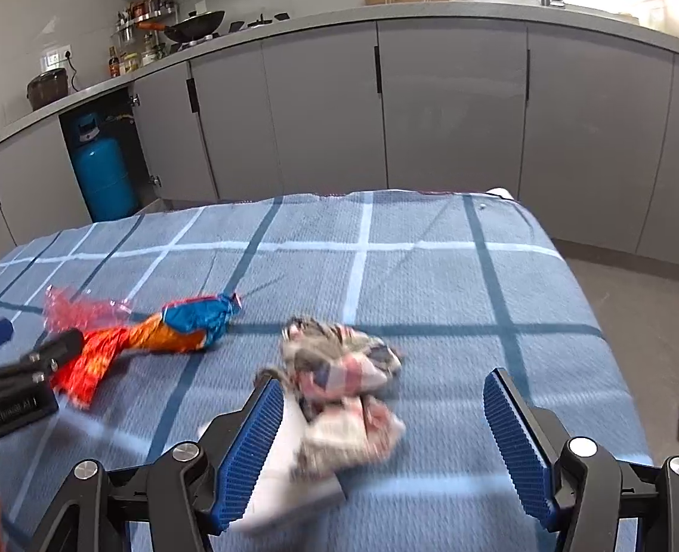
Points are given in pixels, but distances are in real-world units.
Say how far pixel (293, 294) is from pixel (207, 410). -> That's roughly 0.11 m.
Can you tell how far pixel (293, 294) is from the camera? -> Depth: 0.28 m.
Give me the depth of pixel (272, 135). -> Roughly 1.27 m.
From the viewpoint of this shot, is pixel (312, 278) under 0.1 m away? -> no
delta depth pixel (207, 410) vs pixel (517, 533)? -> About 0.08 m.
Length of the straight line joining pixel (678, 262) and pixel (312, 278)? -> Roughly 1.21 m.
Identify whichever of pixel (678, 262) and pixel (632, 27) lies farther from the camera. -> Pixel (678, 262) is more distant.
